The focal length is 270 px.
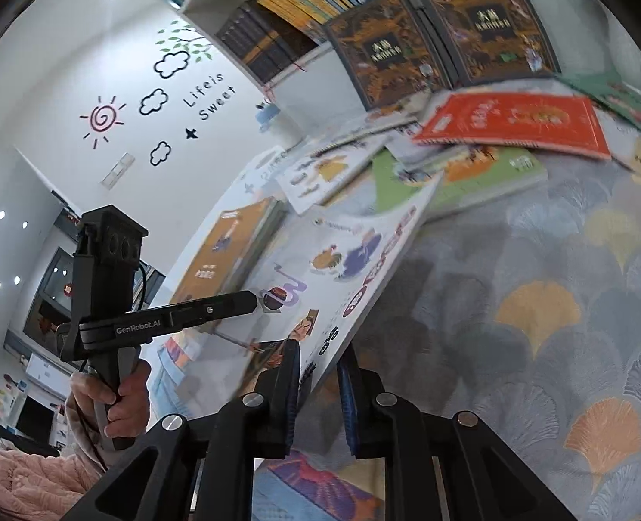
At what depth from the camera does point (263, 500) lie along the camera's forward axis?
0.463 feet

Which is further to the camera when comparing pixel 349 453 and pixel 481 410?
pixel 349 453

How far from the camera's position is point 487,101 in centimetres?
25.8

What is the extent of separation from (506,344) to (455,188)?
0.463 ft

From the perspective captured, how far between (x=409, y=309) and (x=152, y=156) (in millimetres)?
1801

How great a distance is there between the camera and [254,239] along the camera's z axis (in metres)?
0.37

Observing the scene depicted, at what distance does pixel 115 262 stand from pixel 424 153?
322 mm

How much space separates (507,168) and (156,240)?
174.1 centimetres

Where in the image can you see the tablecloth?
[548, 299]

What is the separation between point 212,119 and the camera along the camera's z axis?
1.64 metres

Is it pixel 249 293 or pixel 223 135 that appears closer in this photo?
pixel 249 293

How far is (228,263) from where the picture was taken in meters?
0.37

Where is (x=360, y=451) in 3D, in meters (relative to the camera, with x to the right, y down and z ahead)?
(0.012, 0.055, 0.062)

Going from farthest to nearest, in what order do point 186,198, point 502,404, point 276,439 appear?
point 186,198 → point 502,404 → point 276,439

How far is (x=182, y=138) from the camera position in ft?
4.93

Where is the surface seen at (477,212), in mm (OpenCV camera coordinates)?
(131, -43, 192)

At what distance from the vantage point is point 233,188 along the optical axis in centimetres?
82.8

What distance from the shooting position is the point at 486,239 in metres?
0.17
